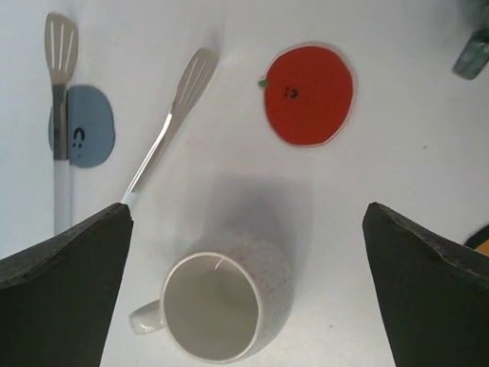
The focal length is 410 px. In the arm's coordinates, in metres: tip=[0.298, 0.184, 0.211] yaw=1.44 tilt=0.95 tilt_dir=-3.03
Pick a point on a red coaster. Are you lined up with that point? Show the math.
Red coaster: pixel (308, 83)
Where the gripper would land if lowered straight down: (325, 189)
Offset right in the image: about -0.014 m
Offset up in the image: about 0.091 m
Image right, in the arm's axes = (cos(yaw), sin(yaw)) = (cos(1.44), sin(1.44)) = (0.130, 0.991)
Image up, in the arm's axes = (-sin(yaw), cos(yaw)) = (-0.991, 0.130)
Move = offset right * image right + offset up * image up = -0.014 * (0.130, 0.991) + 0.091 * (-0.991, 0.130) = (-0.092, -0.002) m
Goal = tip + move = (0.298, 0.184) + (-0.092, -0.002) = (0.206, 0.182) m
Length of the move = sqrt((-0.092)^2 + (-0.002)^2) = 0.092 m
Lined up (within 0.02 m)? 0.092 >= 0.02, so no
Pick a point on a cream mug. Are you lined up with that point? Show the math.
Cream mug: pixel (222, 307)
Where the gripper would land if lowered straight down: (325, 189)
Offset right in the image: about -0.085 m
Offset up in the image: about -0.101 m
Image right, in the arm's axes = (cos(yaw), sin(yaw)) = (cos(1.44), sin(1.44)) = (0.130, 0.991)
Image up, in the arm's axes = (-sin(yaw), cos(yaw)) = (-0.991, 0.130)
Move = offset right * image right + offset up * image up = -0.085 * (0.130, 0.991) + (-0.101) * (-0.991, 0.130) = (0.089, -0.097) m
Goal = tip + move = (0.298, 0.184) + (0.089, -0.097) = (0.387, 0.087) m
Length of the move = sqrt(0.089^2 + (-0.097)^2) = 0.132 m
Lined up (within 0.02 m)? 0.132 >= 0.02, so no
